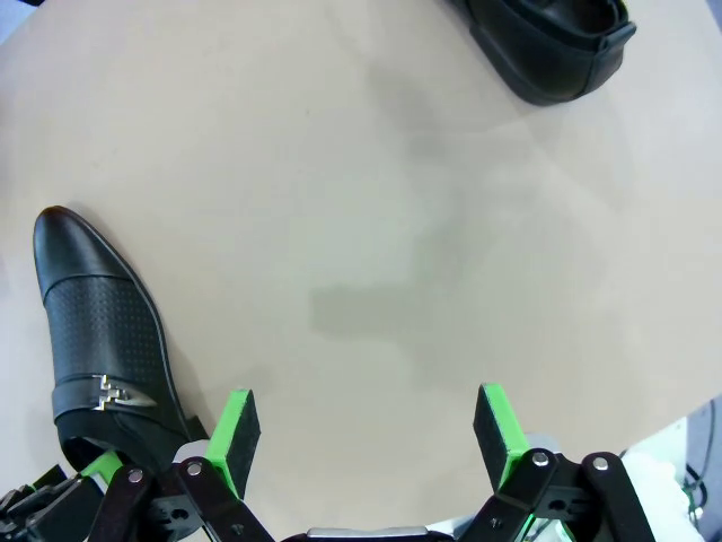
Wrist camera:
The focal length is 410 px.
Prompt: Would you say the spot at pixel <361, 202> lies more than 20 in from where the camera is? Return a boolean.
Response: False

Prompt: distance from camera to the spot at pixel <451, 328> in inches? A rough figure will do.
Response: 11 in.

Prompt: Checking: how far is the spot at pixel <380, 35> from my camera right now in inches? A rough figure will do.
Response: 9 in.

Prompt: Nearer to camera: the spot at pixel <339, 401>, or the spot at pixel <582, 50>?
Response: The spot at pixel <582, 50>.

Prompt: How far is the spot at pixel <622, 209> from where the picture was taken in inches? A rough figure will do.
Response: 10 in.

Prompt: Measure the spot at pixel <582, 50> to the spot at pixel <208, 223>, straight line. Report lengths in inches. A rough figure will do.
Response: 10 in.

